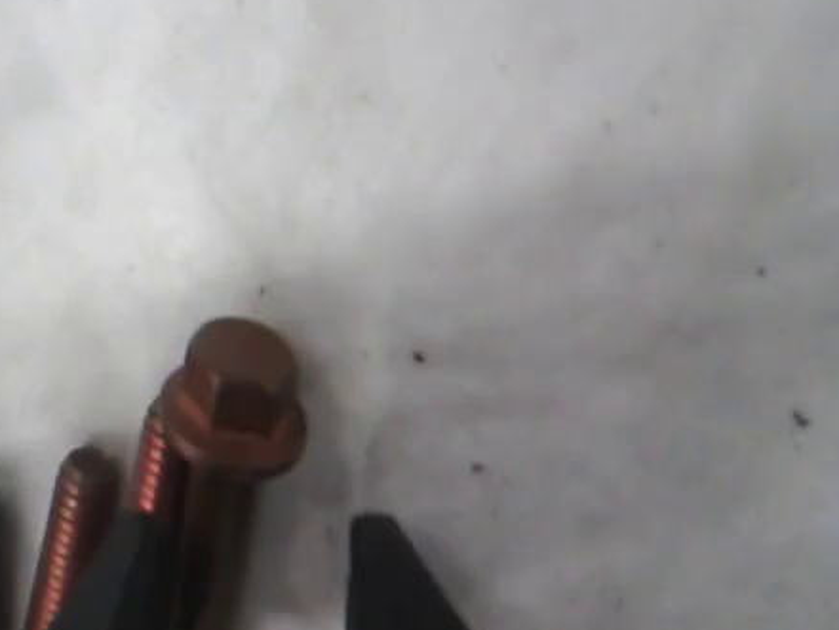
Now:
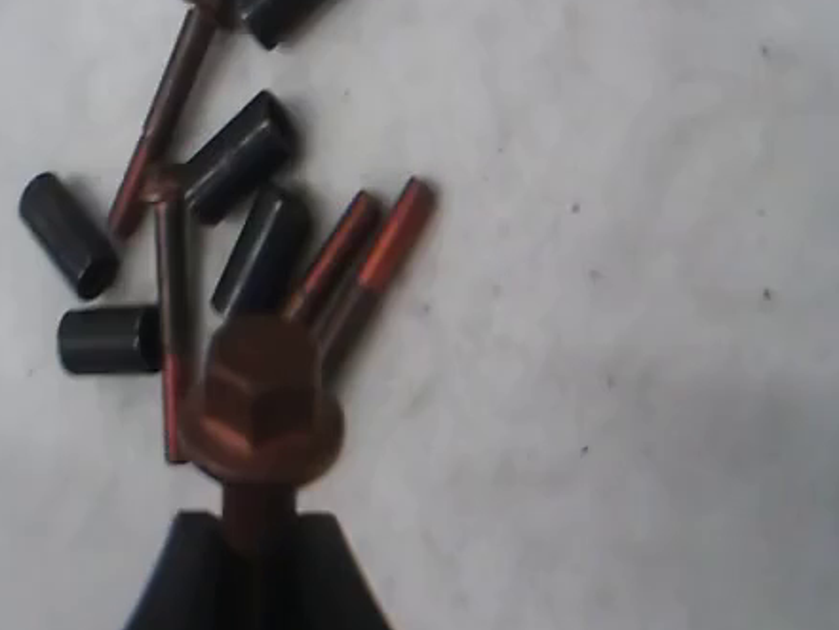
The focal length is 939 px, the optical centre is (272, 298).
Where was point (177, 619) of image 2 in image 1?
on the gripper
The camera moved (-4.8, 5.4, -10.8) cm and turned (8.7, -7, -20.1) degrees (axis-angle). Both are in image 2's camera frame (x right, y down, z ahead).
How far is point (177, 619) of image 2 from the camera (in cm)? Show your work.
In image 1: it moves with the camera, so can't triangulate
Depth by eye ≈ 9.3 cm
